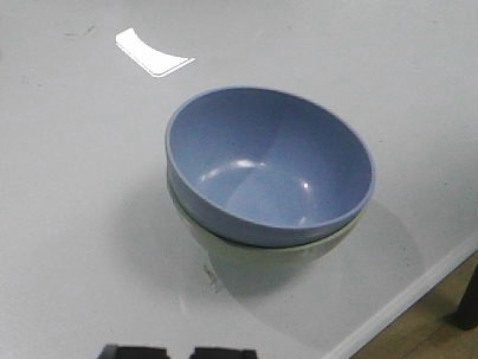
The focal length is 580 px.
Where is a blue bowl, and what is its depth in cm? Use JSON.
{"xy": [267, 171], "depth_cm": 42.9}
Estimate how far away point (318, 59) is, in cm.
52.5
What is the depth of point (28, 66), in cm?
53.9
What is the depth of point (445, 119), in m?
0.475
